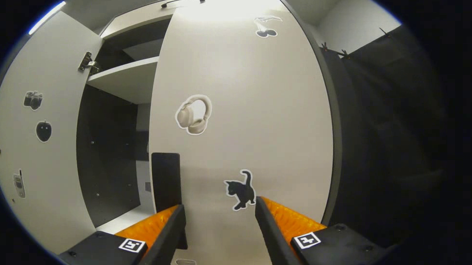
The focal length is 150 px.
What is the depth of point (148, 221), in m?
0.103
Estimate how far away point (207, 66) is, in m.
0.196
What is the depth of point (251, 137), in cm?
18.6
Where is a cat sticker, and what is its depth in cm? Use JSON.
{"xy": [240, 190], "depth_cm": 18.1}
